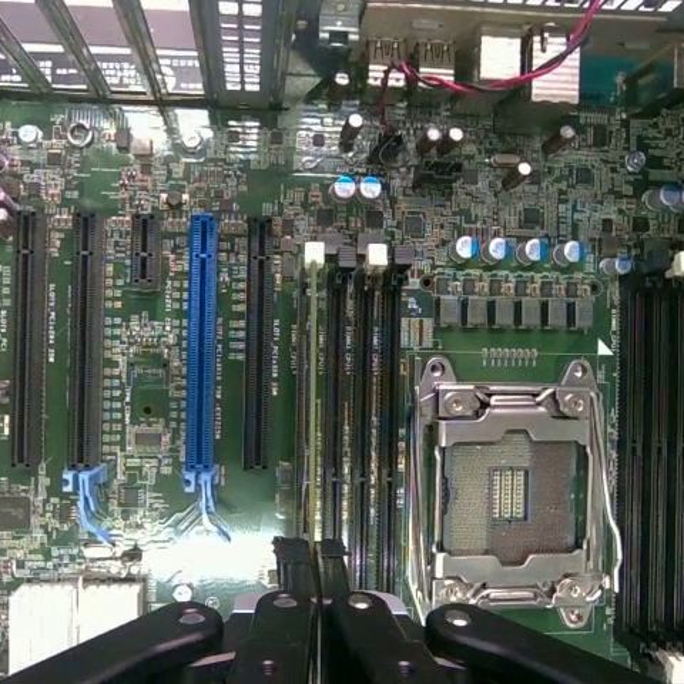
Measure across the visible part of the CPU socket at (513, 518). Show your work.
Physical span ≈ 8.4 cm
Opposite edges: (511, 605), (518, 383)
Apparent span = √((518 - 511)² + (605 - 383)²) = 222 px
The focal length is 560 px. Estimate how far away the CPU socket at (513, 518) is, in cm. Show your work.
Distance = focal length · physical span / apparent span = 560 · 8.4 / 222 = 21.2 cm
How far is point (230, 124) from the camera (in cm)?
21.0
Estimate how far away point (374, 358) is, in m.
0.211
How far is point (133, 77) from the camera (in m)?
0.190
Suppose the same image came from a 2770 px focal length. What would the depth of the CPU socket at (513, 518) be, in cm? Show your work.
Distance = focal length · physical span / apparent span = 2770 · 8.4 / 222 = 104.8 cm
